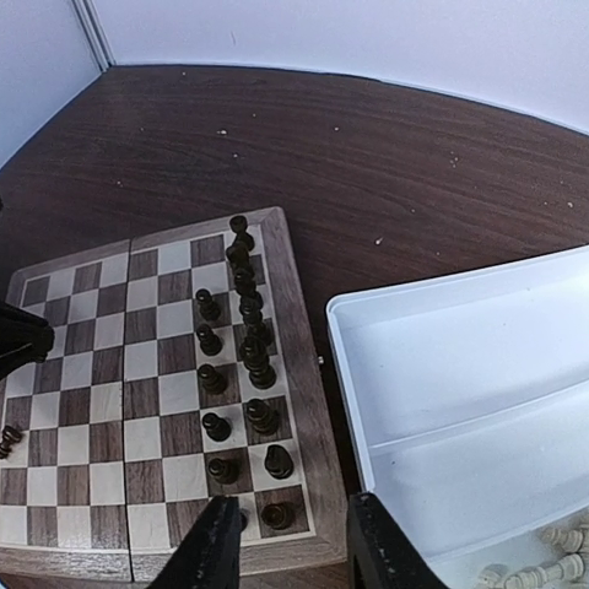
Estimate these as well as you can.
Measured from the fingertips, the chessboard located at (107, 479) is 0.214 m away.
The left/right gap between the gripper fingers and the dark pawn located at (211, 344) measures 0.055 m to the left.
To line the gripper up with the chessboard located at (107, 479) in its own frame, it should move 0.126 m to the left and 0.132 m down.
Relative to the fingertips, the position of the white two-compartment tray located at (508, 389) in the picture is higher.
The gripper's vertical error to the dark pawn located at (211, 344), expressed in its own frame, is 0.063 m down.
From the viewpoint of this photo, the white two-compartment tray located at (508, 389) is 0.274 m away.
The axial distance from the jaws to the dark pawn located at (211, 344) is 0.187 m.
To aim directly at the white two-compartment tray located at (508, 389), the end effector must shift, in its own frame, down.
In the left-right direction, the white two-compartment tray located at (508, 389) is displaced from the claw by 0.163 m to the right.
